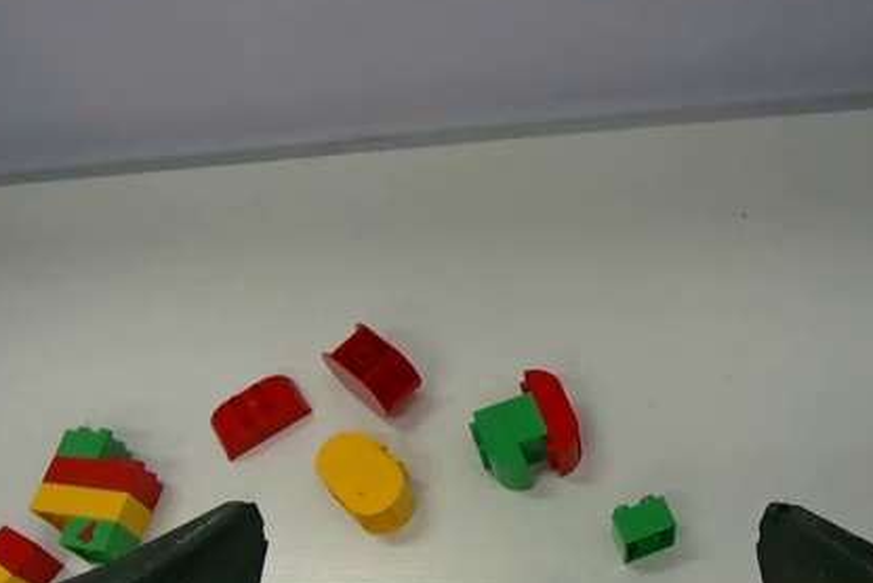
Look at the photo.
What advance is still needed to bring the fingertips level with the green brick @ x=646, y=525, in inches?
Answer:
approx. 6.6 inches
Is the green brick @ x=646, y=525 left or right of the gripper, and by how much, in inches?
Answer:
right: 3.0 inches
